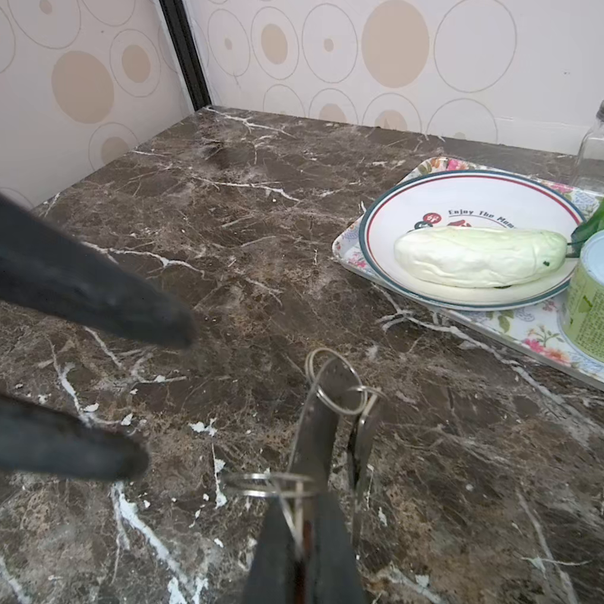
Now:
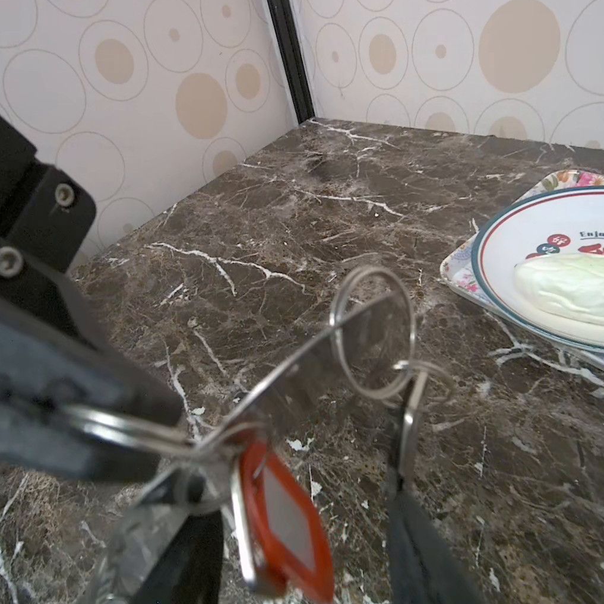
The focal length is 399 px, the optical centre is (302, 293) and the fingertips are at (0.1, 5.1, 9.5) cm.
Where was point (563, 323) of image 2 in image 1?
[435, 289]
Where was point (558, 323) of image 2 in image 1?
[431, 289]
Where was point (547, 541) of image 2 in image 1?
[424, 475]
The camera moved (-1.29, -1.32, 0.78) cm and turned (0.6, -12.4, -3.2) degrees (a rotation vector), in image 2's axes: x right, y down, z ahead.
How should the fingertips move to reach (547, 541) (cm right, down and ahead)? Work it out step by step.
Match in image 1: (424, 475)
Lens distortion: small, but non-square pixels can throw off triangulation
Depth ≈ 22.4 cm
Right of the camera ≈ 13.8 cm
Down from the camera ≈ 13.0 cm
Offset = (right, down, depth) - fingertips = (13.8, 13.0, 22.4) - (0.1, 5.1, 9.5) = (13.7, 7.9, 12.9) cm
Would the fingertips close on that exact spot? no
